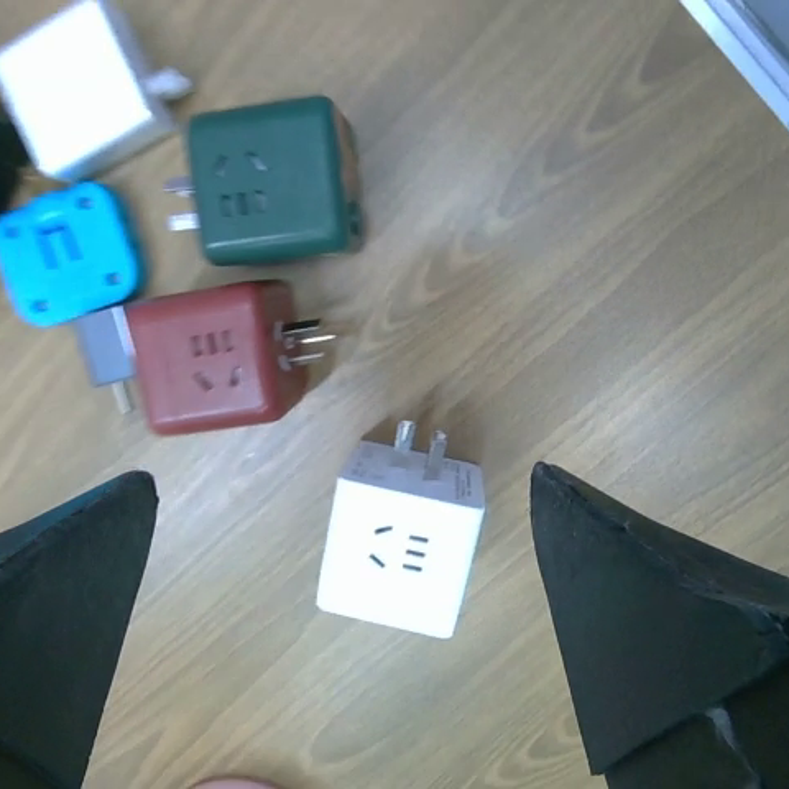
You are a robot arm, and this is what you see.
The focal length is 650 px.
**If the photo were a map with north at the top, would the white cube socket seen at column 401, row 543 be south of the grey plug?**
Yes

**Keeping the red cube socket seen at column 216, row 354 visible while masking the white cube socket seen at column 401, row 543, from which side of the image should a card slide in: right or left?**
Right

**To slide the blue cube seen at column 64, row 252 toward the green cube seen at column 270, row 178, which way do I push it, right or left, from the camera's view?**
Right

**Suppose the red cube socket seen at column 216, row 354 got nudged directly away from the blue cube seen at column 64, row 252. Would it move to the left or right in the image?**
Right

**Is less or more of the grey plug found on the photo's left half than on its right half?**
More

**If the robot turned its wrist camera as little as possible so that the grey plug just slipped out of view, would it turn right or left?**
Right

